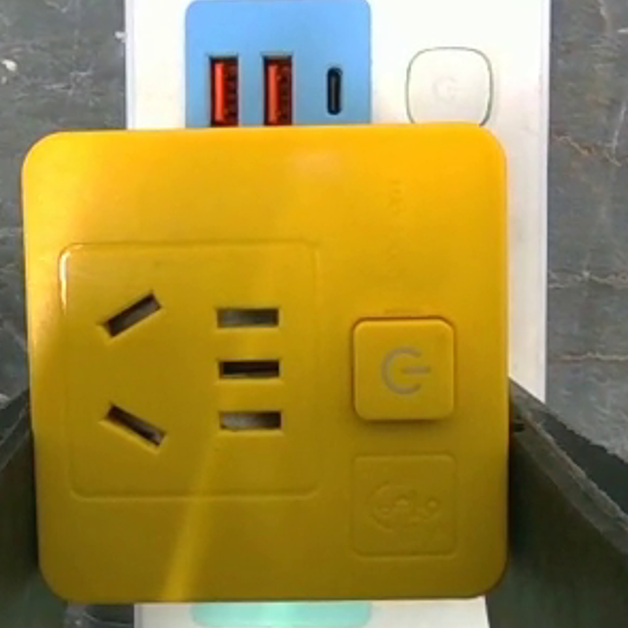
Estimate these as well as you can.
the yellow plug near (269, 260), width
6.0 cm

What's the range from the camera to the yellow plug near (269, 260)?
11.4 cm

